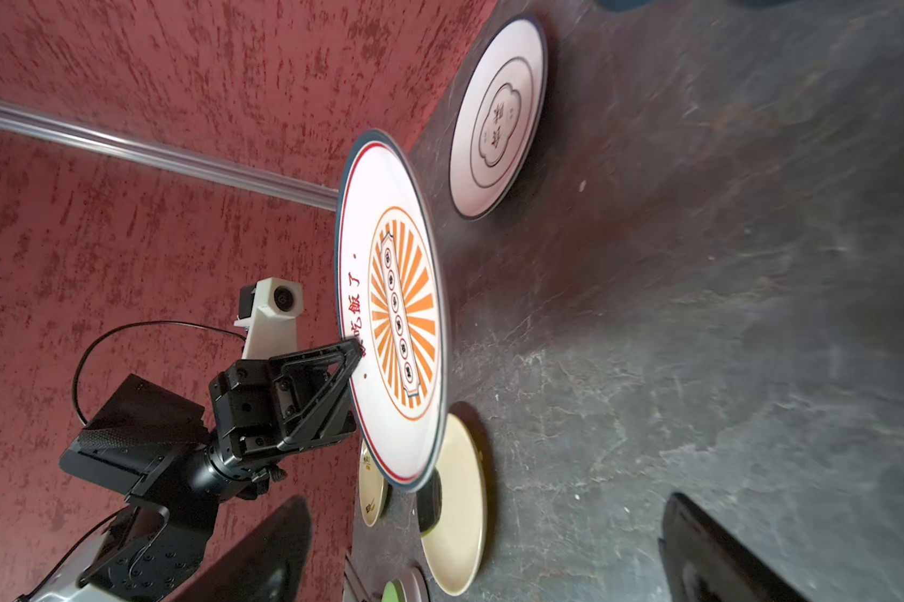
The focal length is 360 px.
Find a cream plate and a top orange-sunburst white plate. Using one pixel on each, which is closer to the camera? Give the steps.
Cream plate: pixel (452, 543), depth ≈ 35.9 cm
Top orange-sunburst white plate: pixel (388, 275), depth ≈ 21.3 cm
Compare the depths: 21.3 < 35.9
Closer: top orange-sunburst white plate
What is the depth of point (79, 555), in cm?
30.0
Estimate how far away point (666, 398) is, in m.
0.193
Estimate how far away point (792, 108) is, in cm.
15.7
